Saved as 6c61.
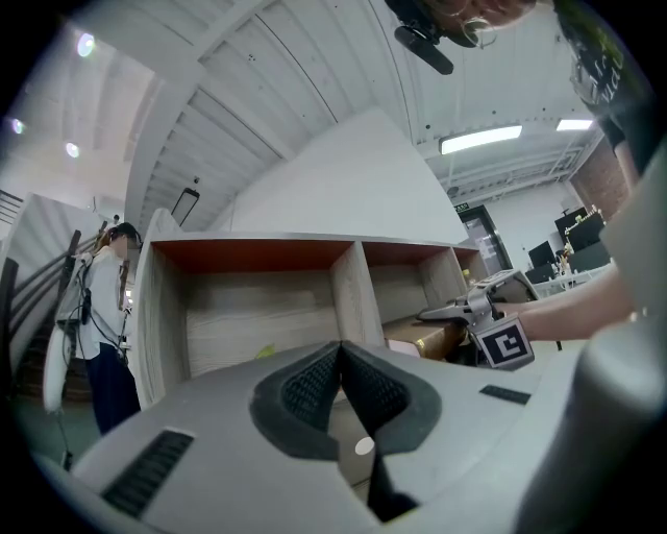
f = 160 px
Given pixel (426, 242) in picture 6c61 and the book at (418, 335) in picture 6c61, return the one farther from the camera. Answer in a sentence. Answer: I think pixel (426, 242) in picture 6c61.
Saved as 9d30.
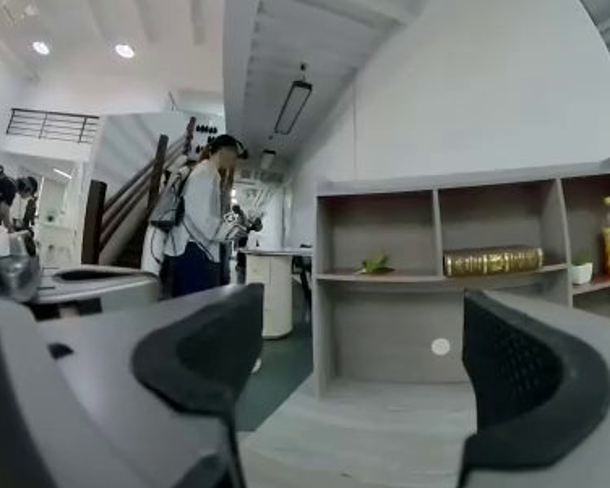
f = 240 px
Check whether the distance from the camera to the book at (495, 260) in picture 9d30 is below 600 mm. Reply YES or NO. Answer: YES
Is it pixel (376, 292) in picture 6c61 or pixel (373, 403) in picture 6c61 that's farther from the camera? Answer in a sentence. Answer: Pixel (376, 292) in picture 6c61, it's more distant.
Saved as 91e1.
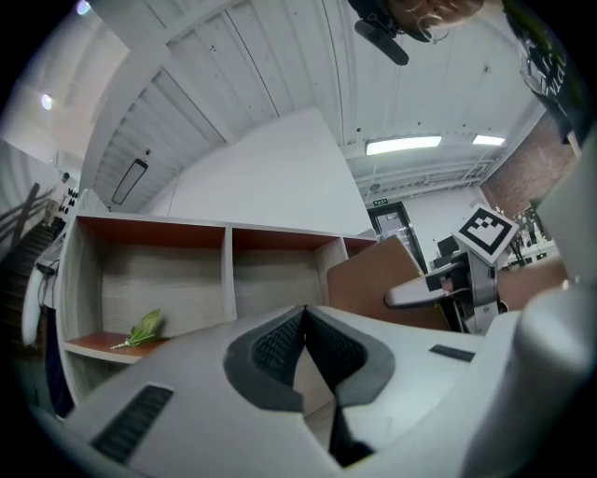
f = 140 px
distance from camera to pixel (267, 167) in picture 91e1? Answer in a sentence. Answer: Its depth is about 1040 mm.
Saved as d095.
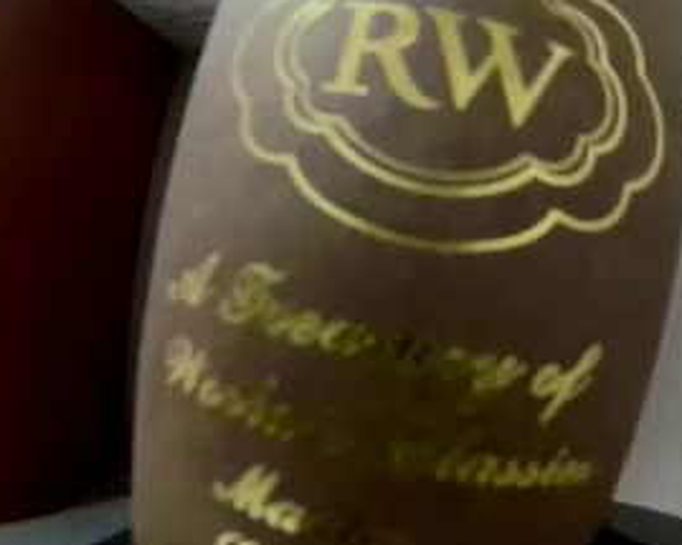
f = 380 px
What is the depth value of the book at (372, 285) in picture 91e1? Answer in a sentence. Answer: The book at (372, 285) in picture 91e1 sits about 193 mm away.
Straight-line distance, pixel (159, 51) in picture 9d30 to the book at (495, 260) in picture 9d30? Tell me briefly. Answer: About 4289 mm, straight-line.
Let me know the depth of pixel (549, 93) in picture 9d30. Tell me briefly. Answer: Looks like 481 mm.
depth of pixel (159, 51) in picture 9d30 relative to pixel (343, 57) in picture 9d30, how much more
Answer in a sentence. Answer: I'd say 756 mm.
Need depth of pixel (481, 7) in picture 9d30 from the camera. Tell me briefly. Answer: Somewhere near 630 mm.
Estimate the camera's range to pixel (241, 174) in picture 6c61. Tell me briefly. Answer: 1609 mm.
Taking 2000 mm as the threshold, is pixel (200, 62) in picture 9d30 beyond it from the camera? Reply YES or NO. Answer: YES
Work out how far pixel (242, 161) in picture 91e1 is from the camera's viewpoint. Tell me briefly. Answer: 1171 mm, roughly.
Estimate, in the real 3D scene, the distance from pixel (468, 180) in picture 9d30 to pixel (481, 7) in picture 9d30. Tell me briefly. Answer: Straight line: 1134 mm.
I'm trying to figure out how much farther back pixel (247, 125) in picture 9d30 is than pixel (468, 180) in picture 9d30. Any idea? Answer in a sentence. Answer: I'd say 3084 mm.
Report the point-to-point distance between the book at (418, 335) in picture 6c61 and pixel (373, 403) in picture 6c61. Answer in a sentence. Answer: It comes to 160 mm.
